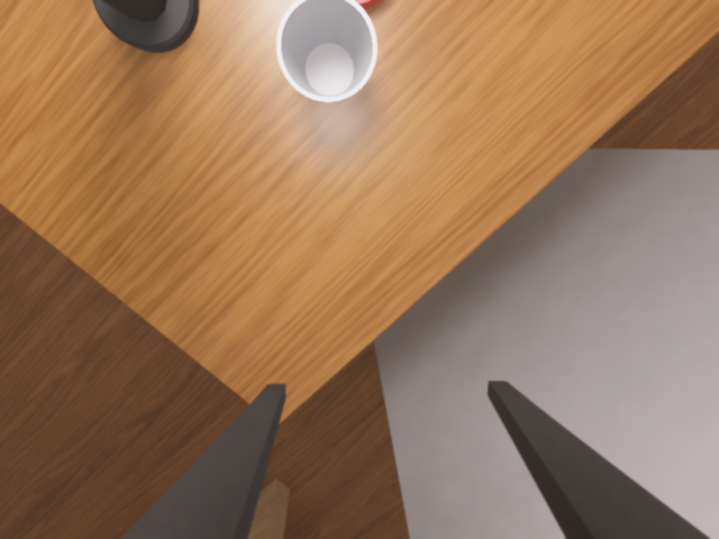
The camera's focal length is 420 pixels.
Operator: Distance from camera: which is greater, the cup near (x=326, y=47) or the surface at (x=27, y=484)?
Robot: surface at (x=27, y=484)
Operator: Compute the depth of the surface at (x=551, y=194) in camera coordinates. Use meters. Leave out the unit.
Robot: 1.060
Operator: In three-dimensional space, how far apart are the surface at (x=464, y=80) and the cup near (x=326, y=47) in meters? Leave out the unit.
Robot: 0.142
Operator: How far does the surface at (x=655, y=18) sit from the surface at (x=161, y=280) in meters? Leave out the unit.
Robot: 0.580
